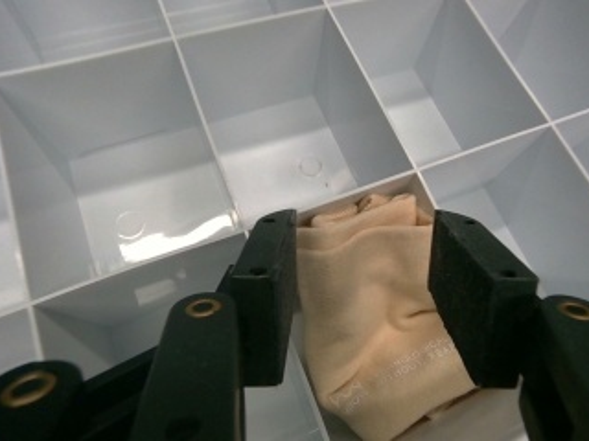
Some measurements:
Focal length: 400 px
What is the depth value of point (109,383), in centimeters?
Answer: 6.1cm
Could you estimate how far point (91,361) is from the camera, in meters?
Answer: 0.135m
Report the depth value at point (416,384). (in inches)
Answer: 4.2in
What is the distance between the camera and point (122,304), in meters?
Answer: 0.141m
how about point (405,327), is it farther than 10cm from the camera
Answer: yes
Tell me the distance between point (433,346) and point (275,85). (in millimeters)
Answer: 135mm
